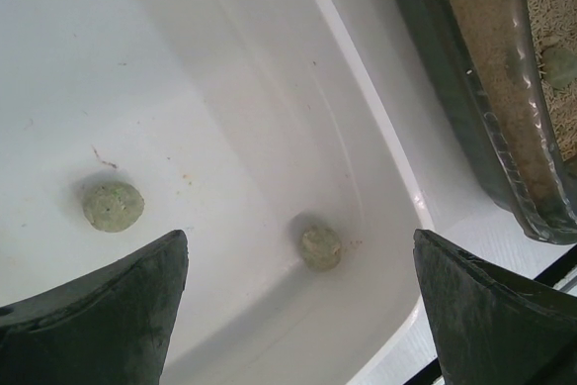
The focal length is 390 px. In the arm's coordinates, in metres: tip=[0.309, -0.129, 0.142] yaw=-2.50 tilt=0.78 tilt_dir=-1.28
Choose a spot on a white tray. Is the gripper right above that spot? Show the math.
White tray: pixel (233, 82)
Spot straight below the gripper: (242, 191)
Offset right in the picture ≈ -0.004 m
Offset up in the picture ≈ 0.074 m
Picture right, in the arm's axes = (cos(yaw), sin(yaw)) = (cos(-2.50), sin(-2.50)) = (-0.801, -0.598)
Picture up, in the arm's axes = (-sin(yaw), cos(yaw)) = (0.598, -0.801)
Move = offset right × picture right + offset up × picture up = -0.004 × (-0.801, -0.598) + 0.074 × (0.598, -0.801) = (0.047, -0.057) m
Goal = tip + move = (0.309, -0.129) + (0.047, -0.057) = (0.356, -0.186) m
Distance to move = √(0.047² + (-0.057)²) = 0.074 m
Lined up (within 0.02 m)? 0.074 ≥ 0.02, so no
